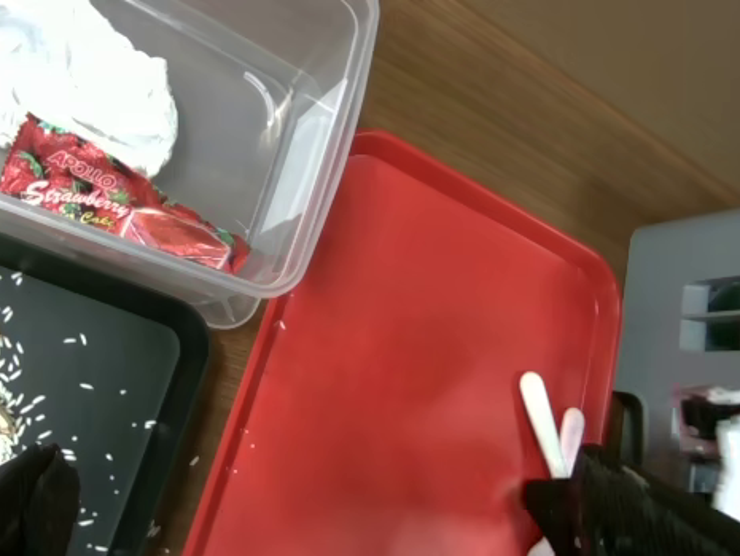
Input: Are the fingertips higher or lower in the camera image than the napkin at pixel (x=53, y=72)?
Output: lower
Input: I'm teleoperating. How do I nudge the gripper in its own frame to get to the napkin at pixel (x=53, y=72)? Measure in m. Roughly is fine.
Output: left 0.14 / up 0.06 / forward 0.22
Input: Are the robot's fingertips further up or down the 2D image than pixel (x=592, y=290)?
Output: down
